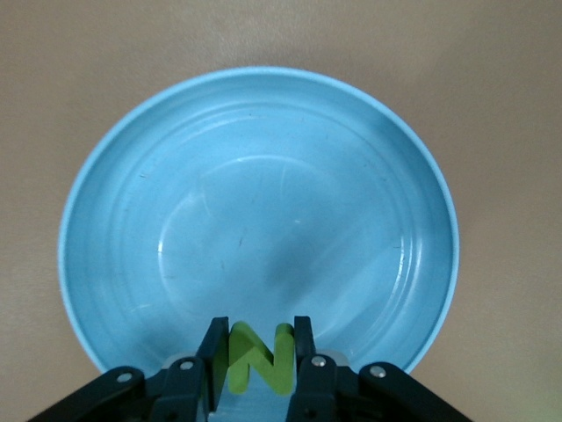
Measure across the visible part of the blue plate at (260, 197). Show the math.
Actual size: about 18.5 cm
Edge pixels: (63, 222), (455, 217)
Apparent size = sqrt((455 - 63)^2 + (222 - 217)^2) = 392 px
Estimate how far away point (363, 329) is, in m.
0.202
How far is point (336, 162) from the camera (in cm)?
17.6
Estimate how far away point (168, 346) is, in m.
0.194
